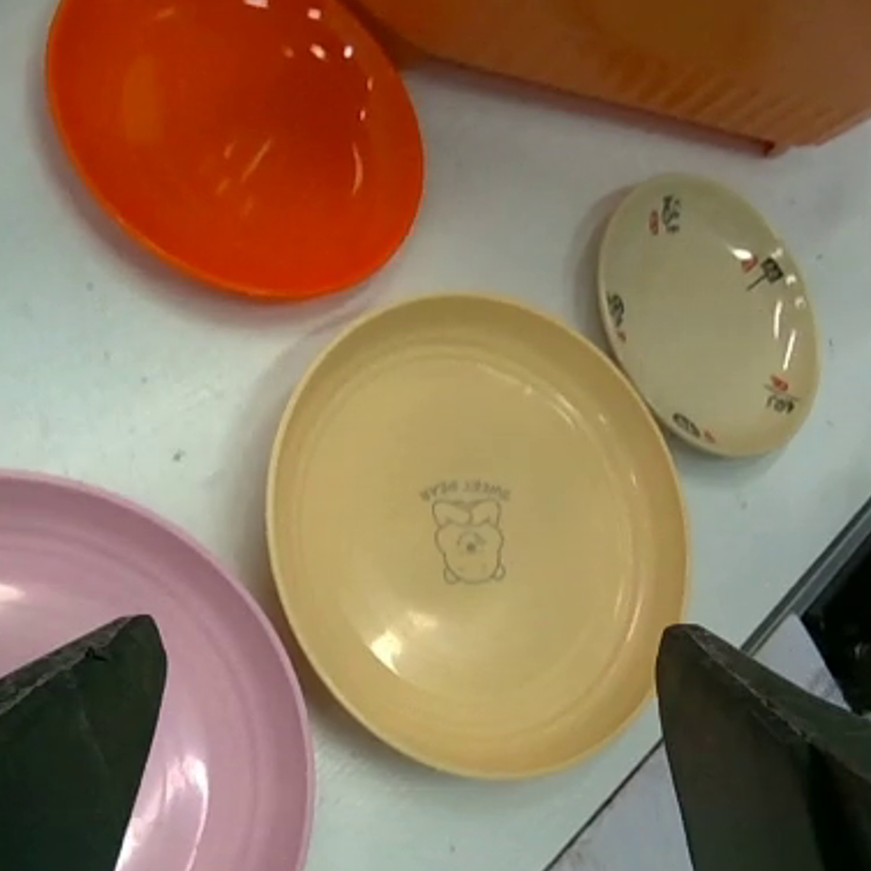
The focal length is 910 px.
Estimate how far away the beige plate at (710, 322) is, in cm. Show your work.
Actual size ≈ 15.1 cm
Edges: (629, 195), (790, 437)
Apparent size = √((790 − 629)² + (437 − 195)²) = 291 px
Distance = focal length × actual size ÷ apparent size = 910 × 15.1 ÷ 291 = 47.2 cm
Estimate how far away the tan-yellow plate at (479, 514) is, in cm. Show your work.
Actual size ≈ 19.6 cm
Edges: (478, 296), (478, 775)
Apparent size = 775 − 296 = 479 px
Distance = focal length × actual size ÷ apparent size = 910 × 19.6 ÷ 479 = 37.2 cm
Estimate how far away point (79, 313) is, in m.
0.325
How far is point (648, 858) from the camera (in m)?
0.405
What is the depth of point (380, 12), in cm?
37.6
